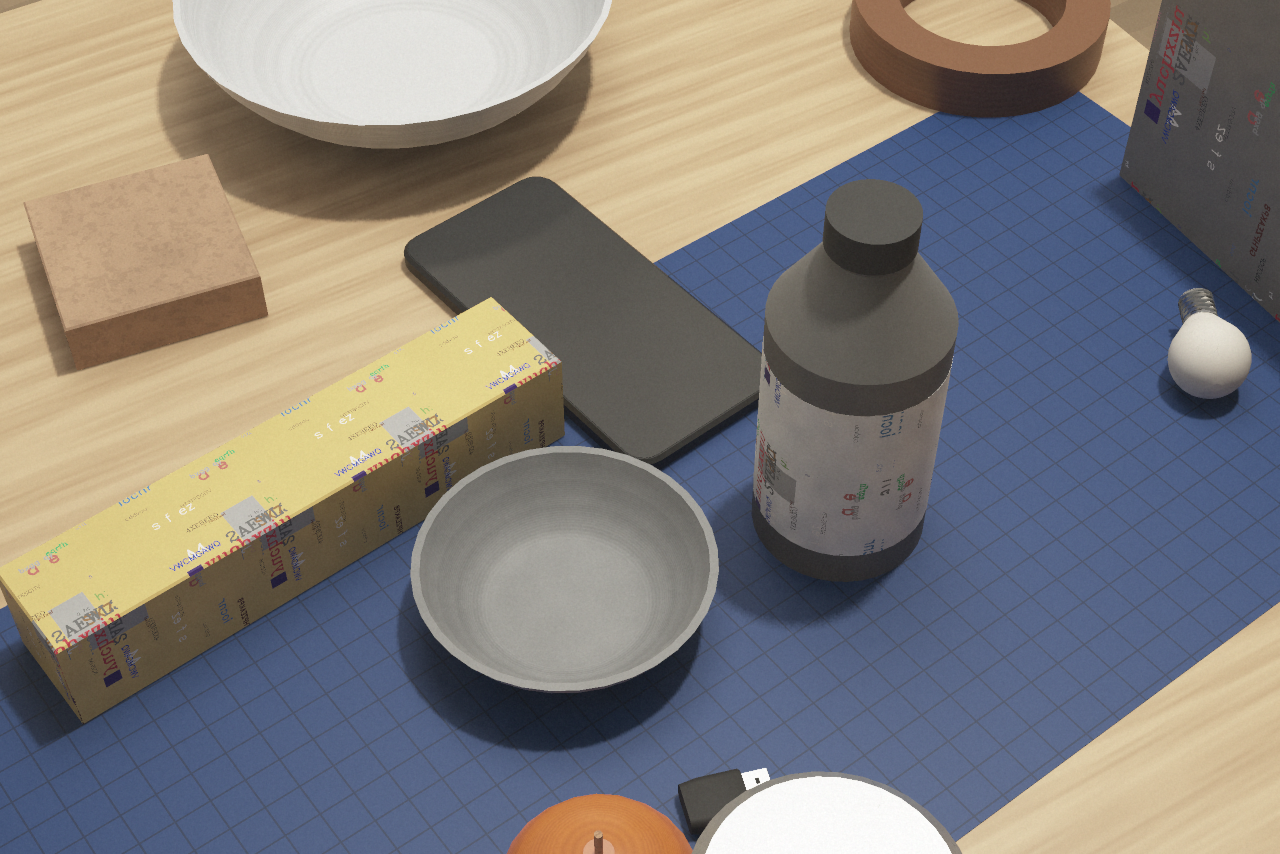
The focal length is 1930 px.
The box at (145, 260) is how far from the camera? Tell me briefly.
The scene depth at the box at (145, 260) is 29.9 inches.
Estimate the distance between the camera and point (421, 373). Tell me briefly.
Looking through the camera, point (421, 373) is about 27.3 inches away.
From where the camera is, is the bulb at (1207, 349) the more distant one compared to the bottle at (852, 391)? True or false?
true
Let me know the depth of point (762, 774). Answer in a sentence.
The estimated depth of point (762, 774) from the camera is 24.6 inches.
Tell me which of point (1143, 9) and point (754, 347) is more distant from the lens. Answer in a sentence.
Depth comparison of point (1143, 9) and point (754, 347): the farther is point (1143, 9).
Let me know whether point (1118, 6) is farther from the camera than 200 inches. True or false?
false
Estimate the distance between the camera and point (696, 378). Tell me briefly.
The range from the camera to point (696, 378) is 29.1 inches.
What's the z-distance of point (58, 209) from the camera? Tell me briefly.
Point (58, 209) is at a depth of 30.7 inches.
